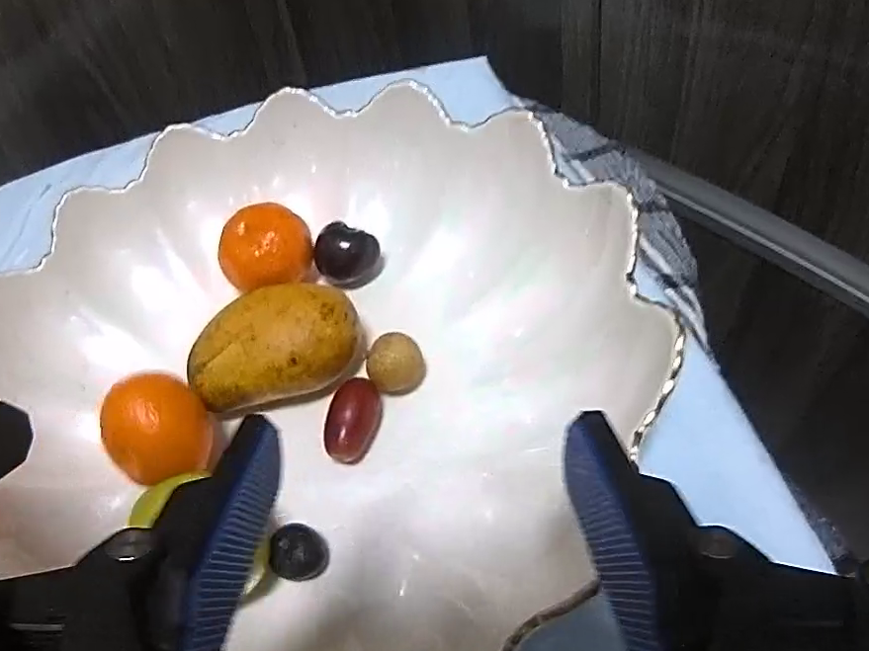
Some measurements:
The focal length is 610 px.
1. If the picture were mirrored top-to-bottom, would the red grape at pixel (354, 420) then sit nearer the bottom edge than the dark blueberry at pixel (297, 550)? Answer in JSON.
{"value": "yes"}
2. Which is nearer to bumping into the top border of the picture: the dark blueberry at pixel (297, 550) or the yellow mango at pixel (277, 346)? Answer in JSON.
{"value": "the yellow mango"}
3. Reading the picture as a north-up map, is the red grape at pixel (354, 420) further south than the dark cherry at pixel (346, 254)? Answer in JSON.
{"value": "yes"}
4. Suppose a robot drags the dark blueberry at pixel (297, 550) a little to the right. Relative to the image, is that toward the centre or away from the centre? Answer in JSON.
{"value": "toward the centre"}
